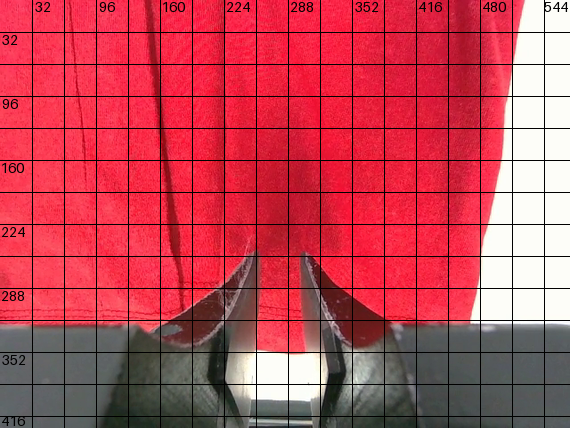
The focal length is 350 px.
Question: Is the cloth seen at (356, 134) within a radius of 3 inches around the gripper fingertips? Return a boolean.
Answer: True

